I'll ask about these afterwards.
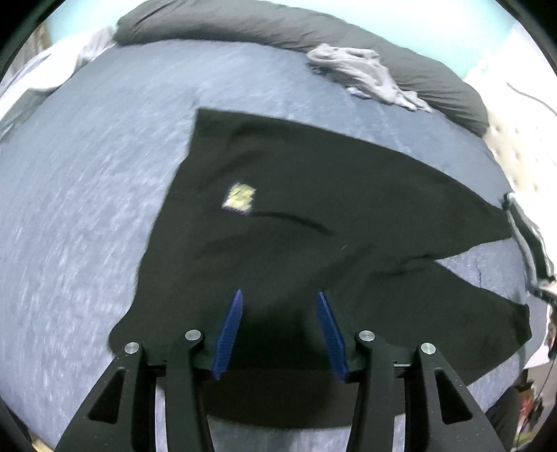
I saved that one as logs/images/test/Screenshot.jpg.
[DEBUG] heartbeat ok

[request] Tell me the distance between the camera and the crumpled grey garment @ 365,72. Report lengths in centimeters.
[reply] 45.3 cm
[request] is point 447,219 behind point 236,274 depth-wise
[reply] Yes
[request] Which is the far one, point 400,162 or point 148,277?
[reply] Point 400,162
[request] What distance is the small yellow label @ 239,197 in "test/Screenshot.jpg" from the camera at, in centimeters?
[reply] 21.7 cm
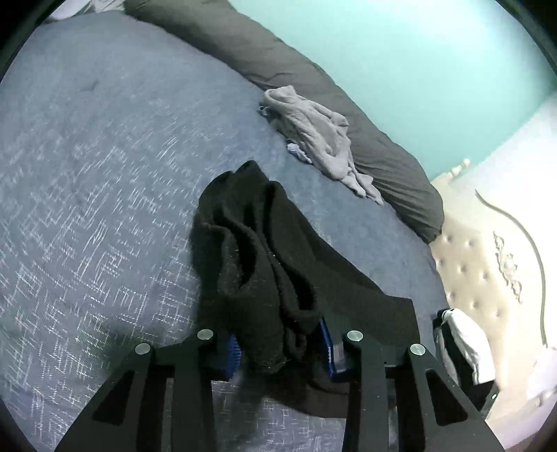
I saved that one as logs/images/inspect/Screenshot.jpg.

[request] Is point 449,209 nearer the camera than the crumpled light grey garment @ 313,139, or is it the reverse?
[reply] The crumpled light grey garment @ 313,139
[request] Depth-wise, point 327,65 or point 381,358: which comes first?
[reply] Point 381,358
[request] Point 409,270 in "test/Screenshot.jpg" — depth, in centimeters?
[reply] 24.2 cm
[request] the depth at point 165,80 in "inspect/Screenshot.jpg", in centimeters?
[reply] 26.9 cm
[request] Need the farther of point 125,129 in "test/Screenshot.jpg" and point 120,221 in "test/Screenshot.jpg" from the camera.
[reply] Point 125,129 in "test/Screenshot.jpg"
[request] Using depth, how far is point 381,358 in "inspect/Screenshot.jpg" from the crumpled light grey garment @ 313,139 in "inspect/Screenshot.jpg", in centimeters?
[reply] 48.2 cm
